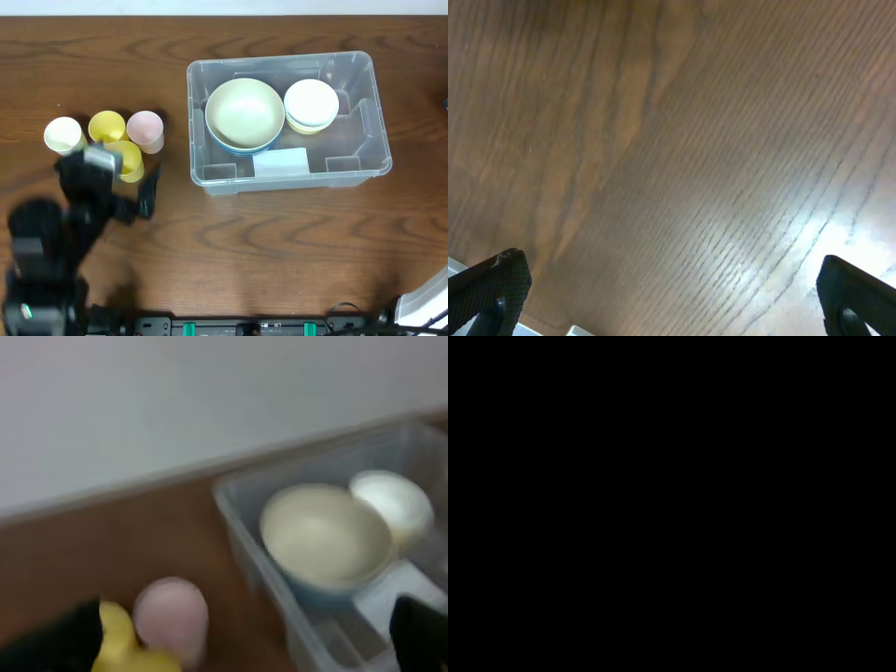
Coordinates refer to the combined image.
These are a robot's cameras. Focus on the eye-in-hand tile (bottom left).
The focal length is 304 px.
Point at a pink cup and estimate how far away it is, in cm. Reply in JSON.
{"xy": [171, 615], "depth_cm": 34.0}
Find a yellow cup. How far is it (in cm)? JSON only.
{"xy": [118, 634], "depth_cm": 32.0}
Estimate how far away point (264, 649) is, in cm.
38.3
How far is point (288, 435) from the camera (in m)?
0.675
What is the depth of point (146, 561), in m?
0.482
